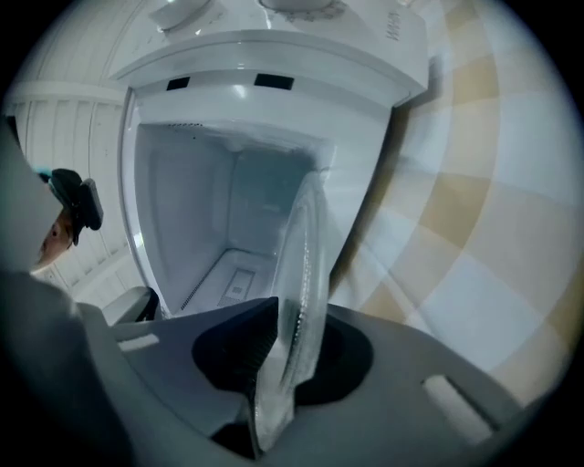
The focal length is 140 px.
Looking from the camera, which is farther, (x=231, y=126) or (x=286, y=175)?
(x=286, y=175)

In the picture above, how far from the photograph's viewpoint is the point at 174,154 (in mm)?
135

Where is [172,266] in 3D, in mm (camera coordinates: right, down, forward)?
(-198, 60, 188)

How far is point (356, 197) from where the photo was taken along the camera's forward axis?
0.305 ft

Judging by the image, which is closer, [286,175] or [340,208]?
[340,208]

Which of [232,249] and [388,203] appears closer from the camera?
[388,203]

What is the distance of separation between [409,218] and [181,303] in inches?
13.21

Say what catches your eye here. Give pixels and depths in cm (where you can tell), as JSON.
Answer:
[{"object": "glass turntable plate", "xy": [305, 264]}, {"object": "cavity floor", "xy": [233, 275], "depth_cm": 34.8}]

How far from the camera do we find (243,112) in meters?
0.072

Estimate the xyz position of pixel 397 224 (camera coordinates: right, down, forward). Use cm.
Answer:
(7.3, -0.4, 8.0)

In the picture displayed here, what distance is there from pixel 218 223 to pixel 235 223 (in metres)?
0.048

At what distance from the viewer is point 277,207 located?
358mm

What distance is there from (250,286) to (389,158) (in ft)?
1.184

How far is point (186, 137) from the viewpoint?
136mm

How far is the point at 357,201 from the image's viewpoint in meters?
0.094

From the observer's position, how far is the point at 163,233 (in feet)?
0.527

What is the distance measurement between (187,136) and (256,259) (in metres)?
0.341

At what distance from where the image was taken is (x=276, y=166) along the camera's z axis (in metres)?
0.300
